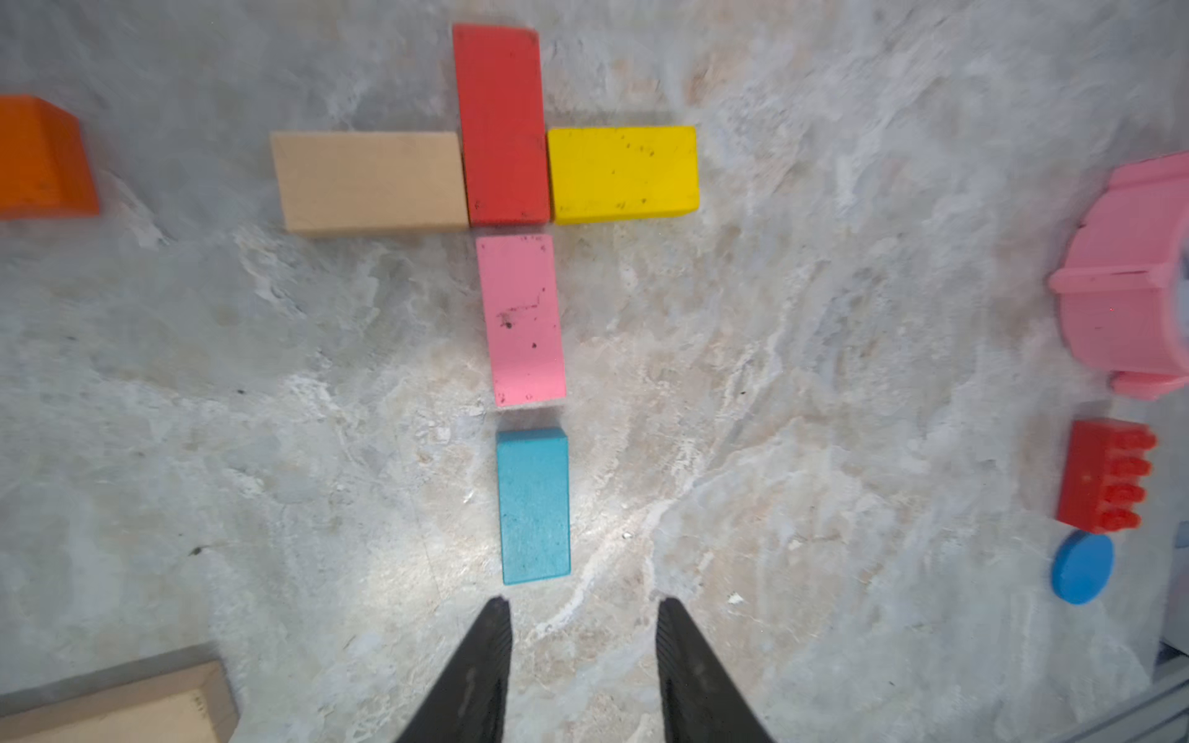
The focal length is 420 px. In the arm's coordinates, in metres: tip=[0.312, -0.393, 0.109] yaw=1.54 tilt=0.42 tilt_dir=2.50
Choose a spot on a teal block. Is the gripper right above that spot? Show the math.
Teal block: at (530, 452)
Spot straight below the gripper: (539, 480)
Offset right in the picture ≈ -0.003 m
Offset up in the picture ≈ 0.012 m
Picture right, in the arm's axes = (cos(yaw), sin(yaw)) = (cos(1.54), sin(1.54)) = (0.031, 1.000)
Picture up, in the arm's axes = (-sin(yaw), cos(yaw)) = (-1.000, 0.031)
Move = offset right * picture right + offset up * picture up = -0.003 * (0.031, 1.000) + 0.012 * (-1.000, 0.031) = (-0.012, -0.003) m
Goal = tip + move = (0.312, -0.393) + (-0.012, -0.003) = (0.300, -0.396) m
Distance to move = sqrt((-0.012)^2 + (-0.003)^2) = 0.012 m
Lined up (within 0.02 m)? 0.012 < 0.02, so yes
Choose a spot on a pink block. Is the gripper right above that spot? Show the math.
Pink block: at (518, 280)
Spot straight below the gripper: (539, 480)
Offset right in the picture ≈ -0.007 m
Offset up in the picture ≈ 0.076 m
Picture right, in the arm's axes = (cos(yaw), sin(yaw)) = (cos(1.54), sin(1.54)) = (0.031, 1.000)
Picture up, in the arm's axes = (-sin(yaw), cos(yaw)) = (-1.000, 0.031)
Move = offset right * picture right + offset up * picture up = -0.007 * (0.031, 1.000) + 0.076 * (-1.000, 0.031) = (-0.076, -0.005) m
Goal = tip + move = (0.312, -0.393) + (-0.076, -0.005) = (0.236, -0.398) m
Distance to move = sqrt((-0.076)^2 + (-0.005)^2) = 0.076 m
Lined up (within 0.02 m)? 0.076 >= 0.02, so no
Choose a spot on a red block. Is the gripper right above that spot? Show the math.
Red block: at (497, 55)
Spot straight below the gripper: (539, 480)
Offset right in the picture ≈ -0.013 m
Offset up in the picture ≈ 0.148 m
Picture right, in the arm's axes = (cos(yaw), sin(yaw)) = (cos(1.54), sin(1.54)) = (0.031, 1.000)
Picture up, in the arm's axes = (-sin(yaw), cos(yaw)) = (-1.000, 0.031)
Move = offset right * picture right + offset up * picture up = -0.013 * (0.031, 1.000) + 0.148 * (-1.000, 0.031) = (-0.148, -0.008) m
Goal = tip + move = (0.312, -0.393) + (-0.148, -0.008) = (0.164, -0.401) m
Distance to move = sqrt((-0.148)^2 + (-0.008)^2) = 0.148 m
Lined up (within 0.02 m)? 0.148 >= 0.02, so no
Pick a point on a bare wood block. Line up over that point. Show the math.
Bare wood block: at (361, 181)
Spot straight below the gripper: (539, 480)
Offset right in the picture ≈ -0.059 m
Offset up in the picture ≈ 0.106 m
Picture right, in the arm's axes = (cos(yaw), sin(yaw)) = (cos(1.54), sin(1.54)) = (0.031, 1.000)
Picture up, in the arm's axes = (-sin(yaw), cos(yaw)) = (-1.000, 0.031)
Move = offset right * picture right + offset up * picture up = -0.059 * (0.031, 1.000) + 0.106 * (-1.000, 0.031) = (-0.108, -0.056) m
Goal = tip + move = (0.312, -0.393) + (-0.108, -0.056) = (0.204, -0.449) m
Distance to move = sqrt((-0.108)^2 + (-0.056)^2) = 0.122 m
Lined up already (within 0.02 m)? 0.122 >= 0.02, so no
